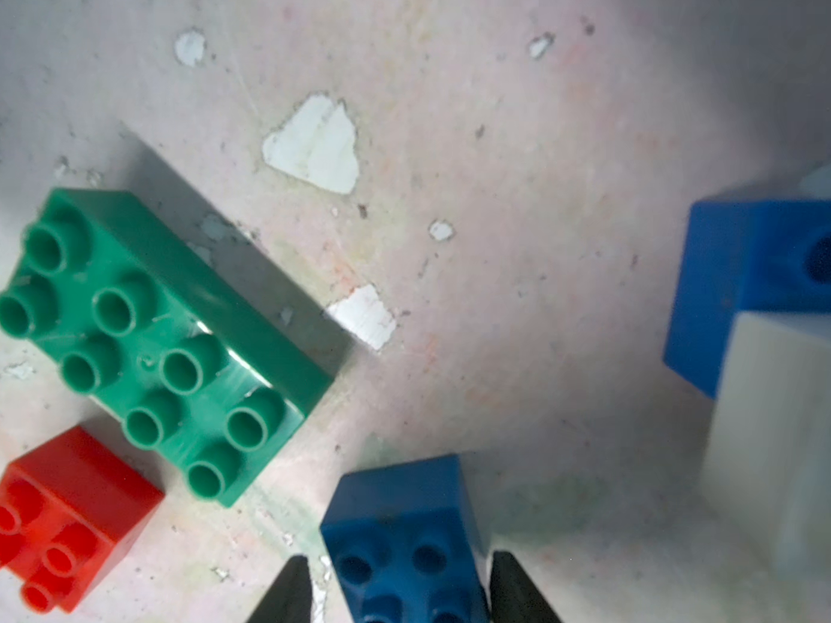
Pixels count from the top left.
Input: Relative to the fingertips, is the blue lego brick near 399,528 or the green brick near 151,336 nearer?
Output: the blue lego brick
